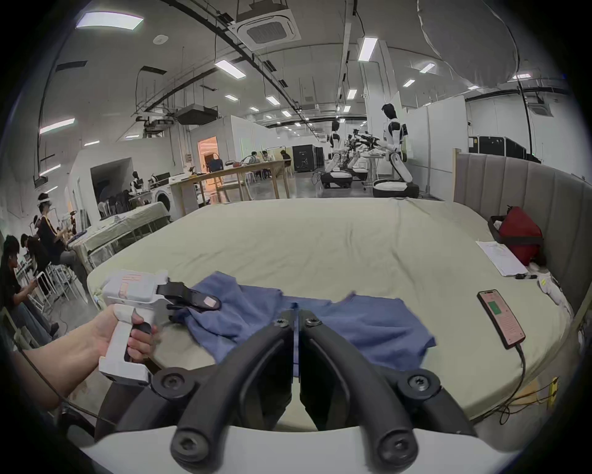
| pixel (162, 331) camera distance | 26.4 centimeters |
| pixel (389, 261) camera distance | 42.4 centimeters |
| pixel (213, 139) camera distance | 629.6 centimeters |
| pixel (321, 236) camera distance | 60.3 centimeters |
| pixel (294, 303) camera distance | 31.7 centimeters |
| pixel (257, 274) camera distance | 43.6 centimeters |
